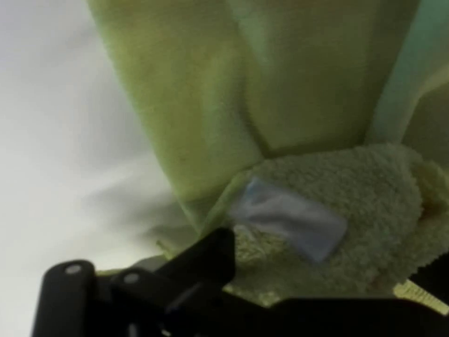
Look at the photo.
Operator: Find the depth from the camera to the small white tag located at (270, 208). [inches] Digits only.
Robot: 5.2
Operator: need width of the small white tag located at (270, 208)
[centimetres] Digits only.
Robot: 1.7
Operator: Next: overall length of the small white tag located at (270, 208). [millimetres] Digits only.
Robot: 40
